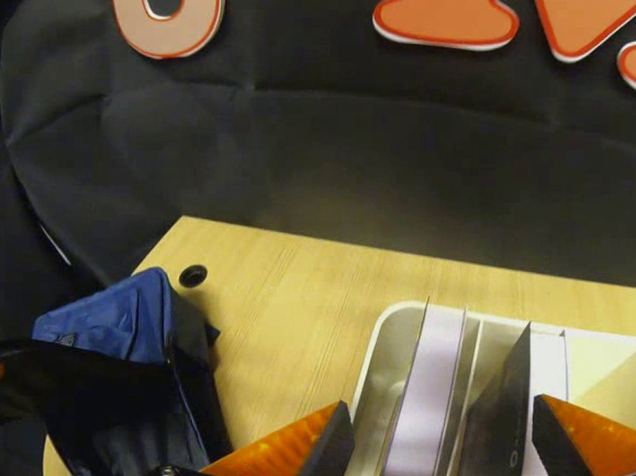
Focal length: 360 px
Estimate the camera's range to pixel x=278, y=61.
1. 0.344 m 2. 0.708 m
1. 0.344 m
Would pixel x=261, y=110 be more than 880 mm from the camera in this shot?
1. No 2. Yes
1. No
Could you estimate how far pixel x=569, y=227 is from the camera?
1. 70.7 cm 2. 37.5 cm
2. 37.5 cm
